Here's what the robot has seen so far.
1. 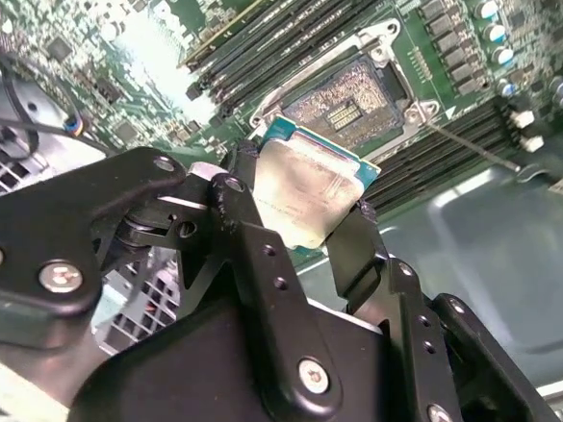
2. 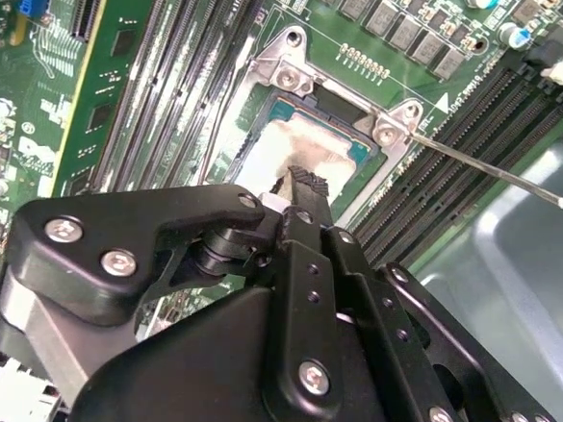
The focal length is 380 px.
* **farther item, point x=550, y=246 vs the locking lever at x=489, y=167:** Point x=550, y=246.
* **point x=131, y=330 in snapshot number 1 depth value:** 28 centimetres.
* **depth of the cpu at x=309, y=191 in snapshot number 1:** 14 centimetres.
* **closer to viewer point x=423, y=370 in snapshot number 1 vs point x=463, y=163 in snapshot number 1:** Point x=423, y=370 in snapshot number 1.
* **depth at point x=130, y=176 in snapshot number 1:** 9 centimetres.
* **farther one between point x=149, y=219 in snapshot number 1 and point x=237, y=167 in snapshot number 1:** Point x=237, y=167 in snapshot number 1.
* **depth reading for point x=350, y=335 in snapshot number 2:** 9 centimetres.
